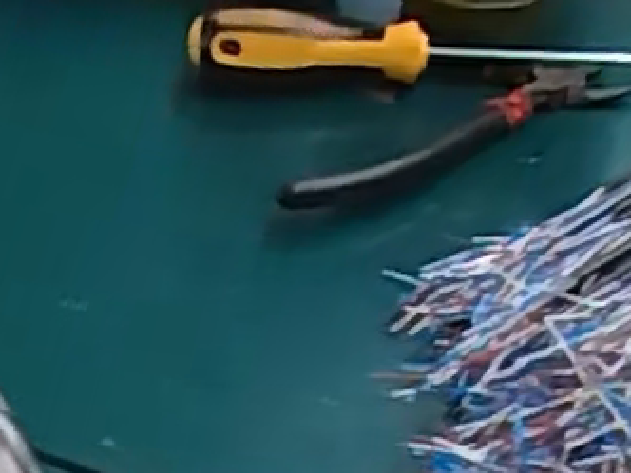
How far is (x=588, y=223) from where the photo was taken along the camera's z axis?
15.93 inches

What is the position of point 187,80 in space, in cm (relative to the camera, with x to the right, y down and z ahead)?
(-4.8, -5.8, 50.0)

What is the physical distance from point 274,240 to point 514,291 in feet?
0.298

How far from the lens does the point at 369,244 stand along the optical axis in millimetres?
442

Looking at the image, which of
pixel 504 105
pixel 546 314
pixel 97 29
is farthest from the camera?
pixel 97 29

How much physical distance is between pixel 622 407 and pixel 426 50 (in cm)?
18.5

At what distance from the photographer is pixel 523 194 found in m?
0.465

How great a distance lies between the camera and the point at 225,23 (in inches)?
19.16

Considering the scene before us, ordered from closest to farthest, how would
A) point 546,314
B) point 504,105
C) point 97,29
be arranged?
1. point 546,314
2. point 504,105
3. point 97,29

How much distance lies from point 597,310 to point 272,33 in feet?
0.571

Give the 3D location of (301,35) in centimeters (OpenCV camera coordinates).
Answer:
(-0.5, -7.3, 48.5)

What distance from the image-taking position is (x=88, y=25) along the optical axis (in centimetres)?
53.6

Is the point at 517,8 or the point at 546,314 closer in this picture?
the point at 546,314

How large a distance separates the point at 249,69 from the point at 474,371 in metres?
0.171

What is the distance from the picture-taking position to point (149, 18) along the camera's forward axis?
0.525m

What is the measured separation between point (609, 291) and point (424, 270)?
60 millimetres

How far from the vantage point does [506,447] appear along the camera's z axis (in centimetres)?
35.5

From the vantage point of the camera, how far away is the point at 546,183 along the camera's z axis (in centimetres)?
47.0

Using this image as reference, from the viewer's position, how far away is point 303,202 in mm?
437

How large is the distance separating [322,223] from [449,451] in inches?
4.25

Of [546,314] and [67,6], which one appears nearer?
[546,314]

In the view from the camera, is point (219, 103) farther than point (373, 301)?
Yes

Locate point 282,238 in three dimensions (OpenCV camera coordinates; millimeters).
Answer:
(-11, 1, 443)
